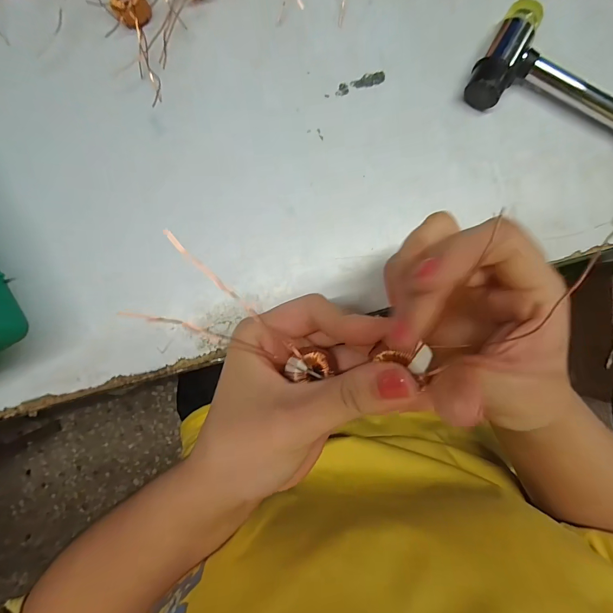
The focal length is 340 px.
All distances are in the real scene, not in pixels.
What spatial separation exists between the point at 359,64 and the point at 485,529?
292 mm

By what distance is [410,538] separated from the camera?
19.2 cm

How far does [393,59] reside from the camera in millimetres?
220

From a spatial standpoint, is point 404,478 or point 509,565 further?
point 404,478

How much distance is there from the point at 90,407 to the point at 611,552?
1076 millimetres

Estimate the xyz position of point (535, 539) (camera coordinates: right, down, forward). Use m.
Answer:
(0.123, 0.125, 0.186)

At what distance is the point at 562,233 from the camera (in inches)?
8.55

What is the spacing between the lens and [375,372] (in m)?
0.134

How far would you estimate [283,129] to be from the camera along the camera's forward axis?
0.223 meters

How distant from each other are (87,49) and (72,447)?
41.06 inches

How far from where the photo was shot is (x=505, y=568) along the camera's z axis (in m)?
0.172

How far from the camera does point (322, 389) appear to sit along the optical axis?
14.3cm

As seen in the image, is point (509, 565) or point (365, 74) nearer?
point (509, 565)

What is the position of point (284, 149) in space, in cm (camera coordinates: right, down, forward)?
(-1.4, -10.5, 22.4)

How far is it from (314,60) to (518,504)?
309mm

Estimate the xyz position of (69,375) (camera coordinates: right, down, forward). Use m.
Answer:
(-0.154, 0.044, 0.224)

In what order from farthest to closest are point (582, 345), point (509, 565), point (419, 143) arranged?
point (582, 345)
point (419, 143)
point (509, 565)

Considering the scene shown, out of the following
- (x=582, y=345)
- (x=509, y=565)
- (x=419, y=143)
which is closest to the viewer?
(x=509, y=565)

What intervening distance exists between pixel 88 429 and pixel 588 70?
1.175m

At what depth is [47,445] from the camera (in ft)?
3.077

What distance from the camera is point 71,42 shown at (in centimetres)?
21.4

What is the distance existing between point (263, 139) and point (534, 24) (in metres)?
0.178

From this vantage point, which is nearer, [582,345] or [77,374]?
[77,374]
